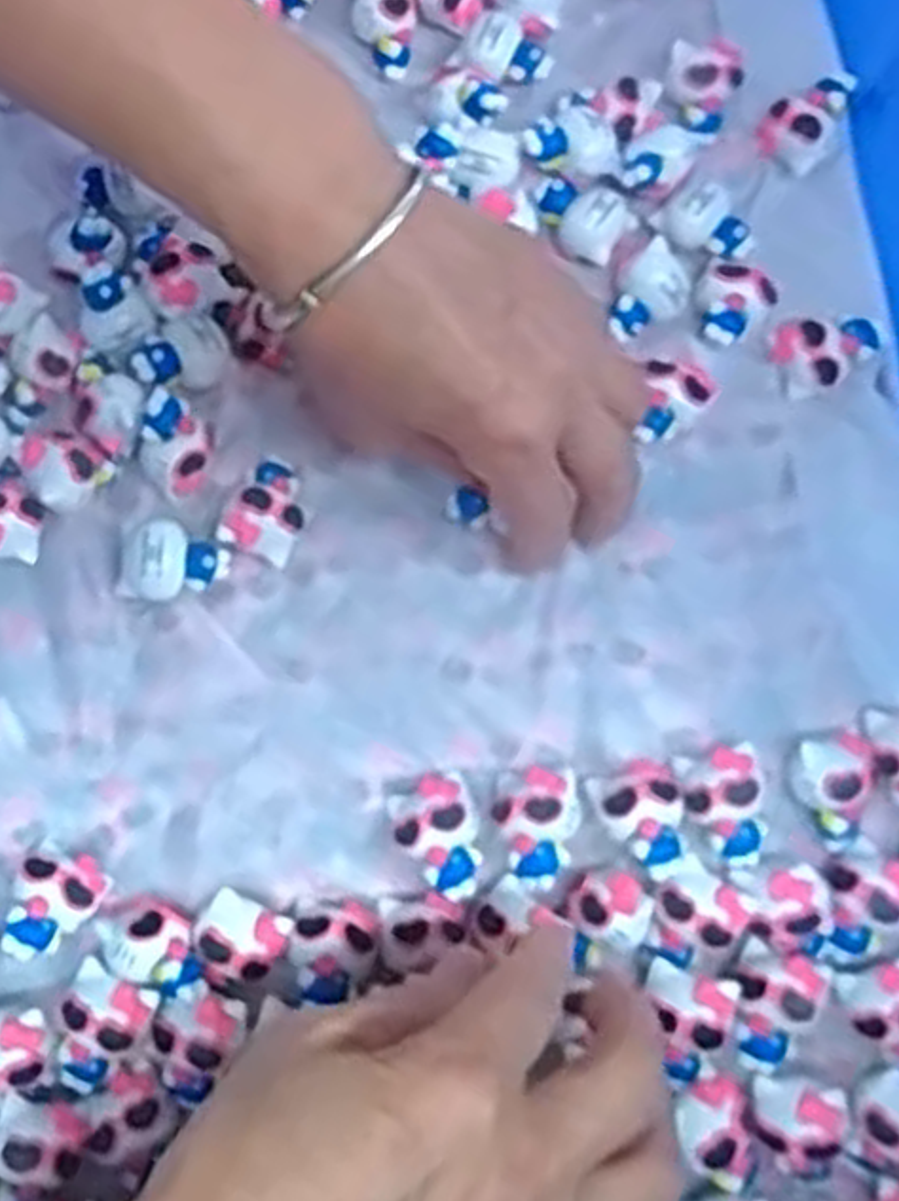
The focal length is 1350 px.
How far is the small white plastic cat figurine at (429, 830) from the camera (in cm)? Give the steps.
Endpoints: (447, 775), (447, 899)
Real span ≈ 3.7 cm
Apparent span = 899 − 775 = 124 px
Depth = focal length × real span ÷ apparent span = 1350 × 3.7 ÷ 124 = 40.3 cm
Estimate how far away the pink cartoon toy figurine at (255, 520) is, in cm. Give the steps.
Endpoints: (284, 463), (237, 559)
Real span ≈ 3.4 cm
Apparent span = √((284 − 237)² + (559 − 463)²) = 107 px
Depth = focal length × real span ÷ apparent span = 1350 × 3.4 ÷ 107 = 42.9 cm
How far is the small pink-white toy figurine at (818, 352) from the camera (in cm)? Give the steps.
Endpoints: (766, 357), (883, 357)
Real span ≈ 3.9 cm
Apparent span = 883 − 766 = 117 px
Depth = focal length × real span ÷ apparent span = 1350 × 3.9 ÷ 117 = 45.0 cm
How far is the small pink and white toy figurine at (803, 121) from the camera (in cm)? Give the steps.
Endpoints: (846, 78), (776, 170)
Real span ≈ 4.0 cm
Apparent span = √((846 − 776)² + (170 − 78)²) = 116 px
Depth = focal length × real span ÷ apparent span = 1350 × 4.0 ÷ 116 = 46.6 cm
